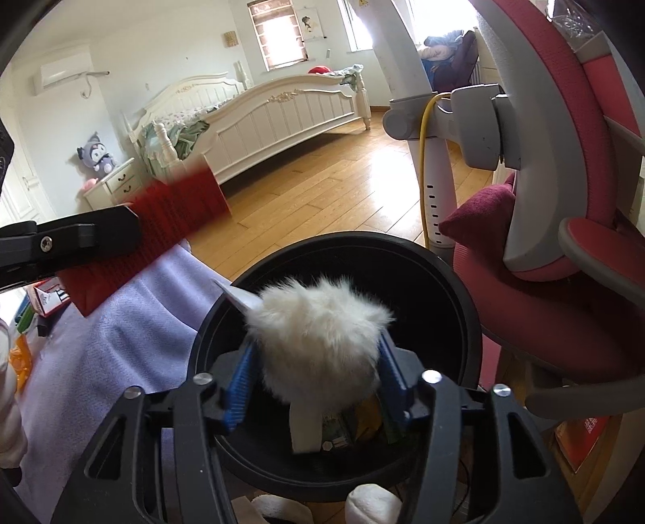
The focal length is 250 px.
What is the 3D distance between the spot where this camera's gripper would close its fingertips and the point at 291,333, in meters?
0.02

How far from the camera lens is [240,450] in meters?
0.16

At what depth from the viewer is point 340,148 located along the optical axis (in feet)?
6.13

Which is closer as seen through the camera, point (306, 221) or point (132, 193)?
point (306, 221)

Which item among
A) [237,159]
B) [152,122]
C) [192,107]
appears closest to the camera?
[237,159]

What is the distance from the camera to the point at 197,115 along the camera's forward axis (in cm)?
121.4

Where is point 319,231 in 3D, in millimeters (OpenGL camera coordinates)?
(18, 167, -1068)

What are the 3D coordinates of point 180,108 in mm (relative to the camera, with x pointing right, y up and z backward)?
(-1839, 2190, -2474)

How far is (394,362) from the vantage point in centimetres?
9.2

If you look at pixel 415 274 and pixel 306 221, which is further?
pixel 306 221

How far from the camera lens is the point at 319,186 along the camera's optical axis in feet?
4.62

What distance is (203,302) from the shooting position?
0.888 feet

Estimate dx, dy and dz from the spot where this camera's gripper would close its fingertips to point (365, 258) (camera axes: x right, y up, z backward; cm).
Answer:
(5.7, 5.0, -15.7)

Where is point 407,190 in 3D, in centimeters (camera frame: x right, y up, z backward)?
(47.1, 40.5, -116.9)

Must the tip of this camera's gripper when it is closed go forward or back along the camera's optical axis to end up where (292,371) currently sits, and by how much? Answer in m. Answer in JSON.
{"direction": "back", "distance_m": 0.020}

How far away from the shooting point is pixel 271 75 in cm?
293.4

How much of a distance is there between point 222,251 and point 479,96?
3.822 feet

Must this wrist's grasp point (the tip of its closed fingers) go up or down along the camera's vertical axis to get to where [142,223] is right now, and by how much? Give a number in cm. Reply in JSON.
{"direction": "up", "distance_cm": 5.6}

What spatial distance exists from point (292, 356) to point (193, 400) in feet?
0.17

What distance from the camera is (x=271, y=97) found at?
1.44 m

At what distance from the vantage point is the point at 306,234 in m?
1.07

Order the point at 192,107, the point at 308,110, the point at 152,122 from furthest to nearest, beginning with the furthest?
1. the point at 192,107
2. the point at 152,122
3. the point at 308,110

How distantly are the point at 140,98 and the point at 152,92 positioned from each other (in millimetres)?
180

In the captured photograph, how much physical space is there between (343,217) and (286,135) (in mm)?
1018

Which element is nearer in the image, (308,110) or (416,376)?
(416,376)

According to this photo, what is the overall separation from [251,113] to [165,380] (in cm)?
172.6

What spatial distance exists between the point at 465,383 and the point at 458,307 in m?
0.07
